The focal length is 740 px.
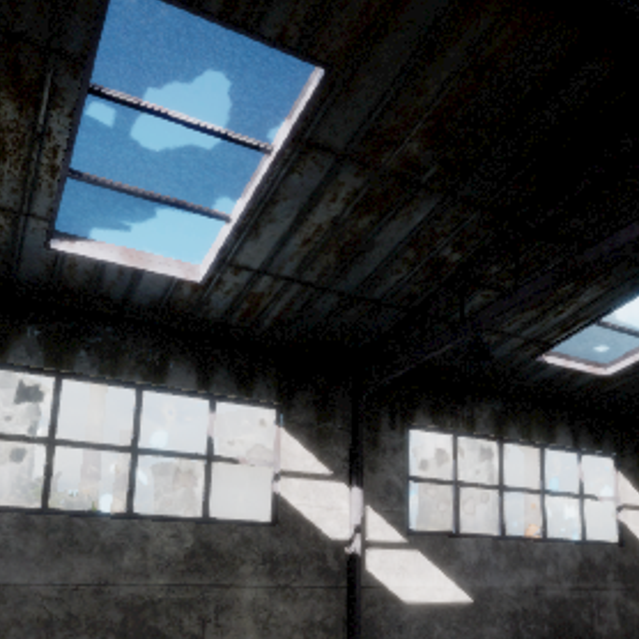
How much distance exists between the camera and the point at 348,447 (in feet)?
42.5

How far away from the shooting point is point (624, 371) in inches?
548

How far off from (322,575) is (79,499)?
90.1 feet

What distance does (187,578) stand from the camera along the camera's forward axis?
11164 millimetres

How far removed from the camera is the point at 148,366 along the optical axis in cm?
1212

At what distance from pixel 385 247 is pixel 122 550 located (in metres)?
5.76

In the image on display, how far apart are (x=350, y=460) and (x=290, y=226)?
185 inches

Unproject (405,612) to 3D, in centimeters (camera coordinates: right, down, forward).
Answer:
(149, 518, 1228)

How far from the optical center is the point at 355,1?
7.04 meters

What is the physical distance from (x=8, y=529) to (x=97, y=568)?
4.07 feet

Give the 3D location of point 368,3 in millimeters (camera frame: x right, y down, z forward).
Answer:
(510, -2680, 7052)

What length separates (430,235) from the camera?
33.0 feet

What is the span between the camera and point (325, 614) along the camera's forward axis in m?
11.7

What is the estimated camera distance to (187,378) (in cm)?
1229

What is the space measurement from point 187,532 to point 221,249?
14.1 ft

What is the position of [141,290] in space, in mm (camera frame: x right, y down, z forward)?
(-2449, -291, 11554)

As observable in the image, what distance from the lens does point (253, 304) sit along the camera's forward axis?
11.8 meters
